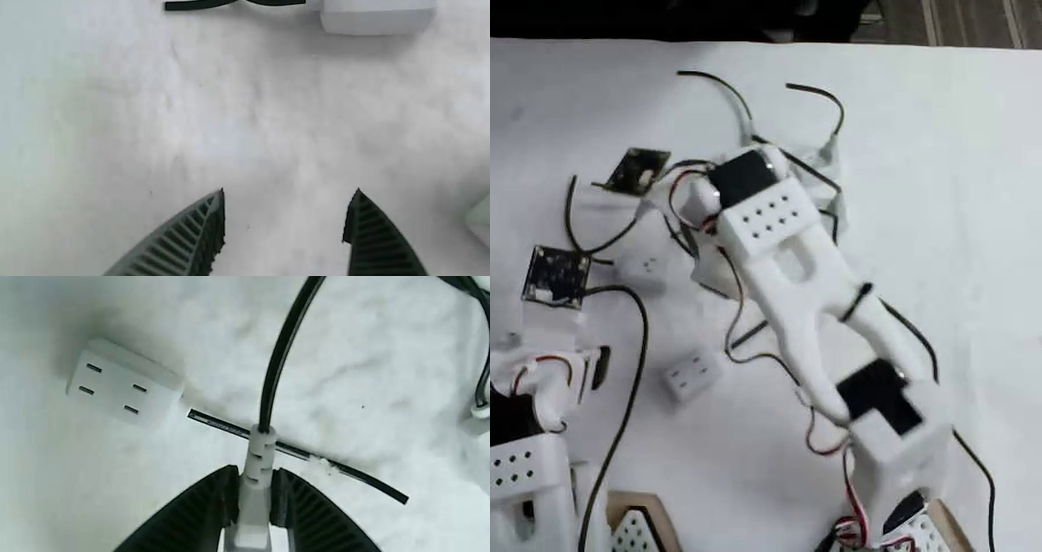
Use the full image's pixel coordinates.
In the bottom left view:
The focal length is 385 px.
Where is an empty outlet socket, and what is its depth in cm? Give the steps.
Position in the image: (123, 382)
Opposite edges: (113, 415), (139, 355)
Span in pixels = √((139 - 113)² + (415 - 355)²) = 65 px
Actual span ≈ 3.3 cm
Distance from the camera = focal length × actual span / span in pixels = 385 × 3.3 / 65 = 19.5 cm
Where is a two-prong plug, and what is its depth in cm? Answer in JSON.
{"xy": [249, 516], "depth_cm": 12.6}
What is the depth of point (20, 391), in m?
0.202
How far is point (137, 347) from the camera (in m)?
0.195
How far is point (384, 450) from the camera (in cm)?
21.7
